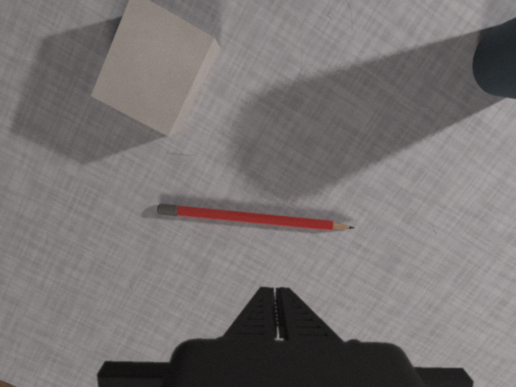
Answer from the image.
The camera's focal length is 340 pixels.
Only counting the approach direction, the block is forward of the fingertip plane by 3 inches.
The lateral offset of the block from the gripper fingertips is 3 inches to the left.
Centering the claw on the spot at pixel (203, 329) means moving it 2 inches to the left and 4 inches down.
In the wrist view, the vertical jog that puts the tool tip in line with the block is 4 inches up.
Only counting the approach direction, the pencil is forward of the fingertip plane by 4 inches.
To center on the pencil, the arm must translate left.
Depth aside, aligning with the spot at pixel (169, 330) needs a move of 3 inches to the left and 4 inches down.
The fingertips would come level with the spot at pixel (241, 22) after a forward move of 5 inches.
